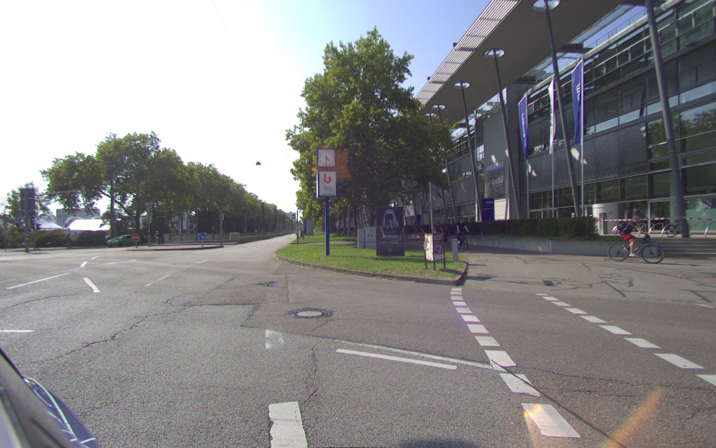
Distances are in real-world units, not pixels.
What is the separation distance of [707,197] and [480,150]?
31.4m

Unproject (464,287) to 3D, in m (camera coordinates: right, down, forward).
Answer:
(3.09, 1.73, 10.20)

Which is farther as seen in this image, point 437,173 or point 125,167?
point 125,167

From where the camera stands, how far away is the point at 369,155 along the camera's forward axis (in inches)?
1100

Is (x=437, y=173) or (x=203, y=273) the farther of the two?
(x=437, y=173)

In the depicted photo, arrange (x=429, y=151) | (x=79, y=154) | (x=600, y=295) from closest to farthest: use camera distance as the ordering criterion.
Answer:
(x=600, y=295) < (x=429, y=151) < (x=79, y=154)

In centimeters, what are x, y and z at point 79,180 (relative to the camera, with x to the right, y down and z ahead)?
(-3629, -549, 4943)

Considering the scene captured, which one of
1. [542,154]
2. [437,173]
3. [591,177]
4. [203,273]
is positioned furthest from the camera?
[542,154]

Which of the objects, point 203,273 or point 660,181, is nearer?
point 203,273

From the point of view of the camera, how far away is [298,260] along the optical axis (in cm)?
1725

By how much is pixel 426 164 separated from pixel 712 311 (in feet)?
68.7

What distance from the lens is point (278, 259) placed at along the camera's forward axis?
19.2m

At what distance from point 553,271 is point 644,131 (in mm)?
24123

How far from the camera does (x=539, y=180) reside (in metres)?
41.5

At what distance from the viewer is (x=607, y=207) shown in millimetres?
31238

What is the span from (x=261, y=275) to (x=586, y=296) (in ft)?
31.4

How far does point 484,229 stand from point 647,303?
21.2 metres

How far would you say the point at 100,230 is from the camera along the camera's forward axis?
55557 mm

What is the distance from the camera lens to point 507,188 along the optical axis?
4576cm

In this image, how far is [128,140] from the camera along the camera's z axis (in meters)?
59.7

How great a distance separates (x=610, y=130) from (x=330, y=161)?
26.8 metres

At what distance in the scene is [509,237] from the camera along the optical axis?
23.6 m

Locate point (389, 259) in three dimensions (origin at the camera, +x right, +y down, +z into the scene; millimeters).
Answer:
(1647, 1574, 16597)
